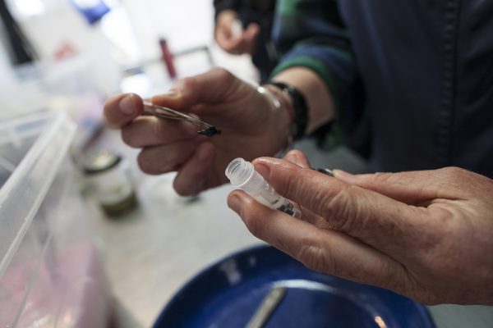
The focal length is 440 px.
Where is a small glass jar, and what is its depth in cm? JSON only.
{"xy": [112, 183], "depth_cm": 42.6}
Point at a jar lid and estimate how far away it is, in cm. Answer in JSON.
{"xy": [101, 163], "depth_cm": 41.5}
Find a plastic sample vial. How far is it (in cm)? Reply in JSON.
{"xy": [258, 187], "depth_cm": 23.1}
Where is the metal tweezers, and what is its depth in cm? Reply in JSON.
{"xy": [180, 117], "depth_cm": 27.7}
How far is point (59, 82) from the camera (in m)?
0.550
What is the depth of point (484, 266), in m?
0.200
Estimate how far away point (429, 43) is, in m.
0.320
